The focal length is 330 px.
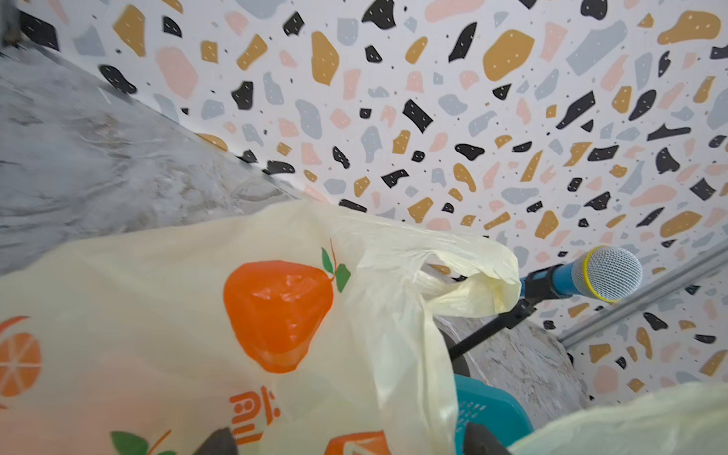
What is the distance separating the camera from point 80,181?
34.9 centimetres

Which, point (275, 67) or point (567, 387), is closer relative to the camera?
point (275, 67)

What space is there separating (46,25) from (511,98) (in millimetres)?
639

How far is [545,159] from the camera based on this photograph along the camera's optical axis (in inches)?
23.02

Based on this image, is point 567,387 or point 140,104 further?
point 567,387

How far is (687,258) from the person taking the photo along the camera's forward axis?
28.55 inches

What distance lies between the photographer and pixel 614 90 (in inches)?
20.51

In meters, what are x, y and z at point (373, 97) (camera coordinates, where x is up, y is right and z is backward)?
(0.177, 0.013, -0.513)

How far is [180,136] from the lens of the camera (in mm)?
482

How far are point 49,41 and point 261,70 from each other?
0.908 ft

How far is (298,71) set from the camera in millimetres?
487

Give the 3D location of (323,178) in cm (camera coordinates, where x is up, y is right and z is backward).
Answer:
(7.6, -7.1, -58.9)

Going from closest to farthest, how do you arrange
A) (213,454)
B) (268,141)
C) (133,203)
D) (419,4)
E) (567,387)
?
(213,454)
(133,203)
(419,4)
(268,141)
(567,387)

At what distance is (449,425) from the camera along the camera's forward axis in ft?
0.363

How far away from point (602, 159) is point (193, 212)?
641 millimetres

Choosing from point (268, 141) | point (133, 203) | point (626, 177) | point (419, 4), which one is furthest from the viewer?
point (626, 177)

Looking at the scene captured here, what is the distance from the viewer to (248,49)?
1.535ft

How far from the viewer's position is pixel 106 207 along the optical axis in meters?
0.348

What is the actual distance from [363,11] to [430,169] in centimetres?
24.4

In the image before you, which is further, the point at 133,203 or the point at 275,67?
the point at 275,67

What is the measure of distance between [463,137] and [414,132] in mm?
80

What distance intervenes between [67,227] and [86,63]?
28.2cm

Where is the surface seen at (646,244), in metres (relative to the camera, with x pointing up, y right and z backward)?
(-0.036, 0.573, -0.700)
